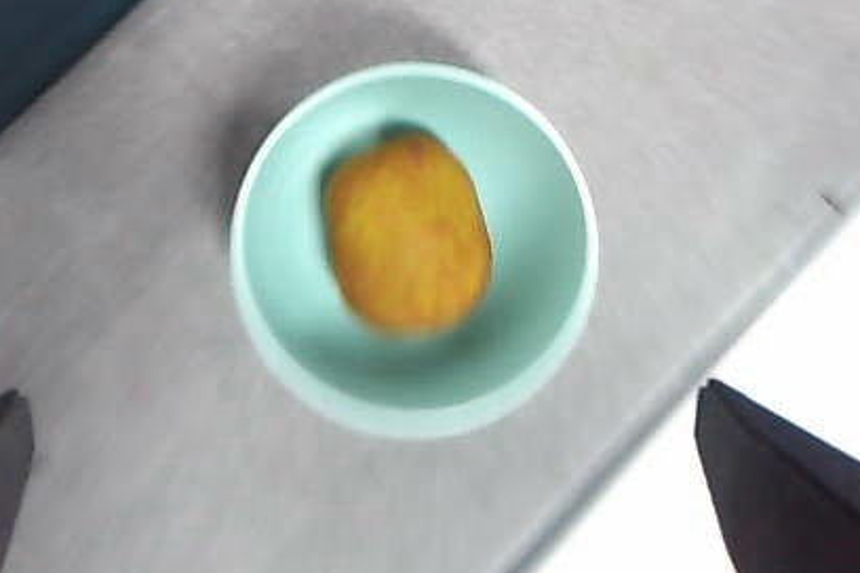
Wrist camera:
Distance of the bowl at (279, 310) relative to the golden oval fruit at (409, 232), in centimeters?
Approx. 5.2 cm
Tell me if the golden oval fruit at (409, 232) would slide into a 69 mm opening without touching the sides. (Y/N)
Y
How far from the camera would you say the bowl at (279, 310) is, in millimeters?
Approx. 327 mm
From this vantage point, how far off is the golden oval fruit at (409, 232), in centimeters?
Approx. 32.4 cm
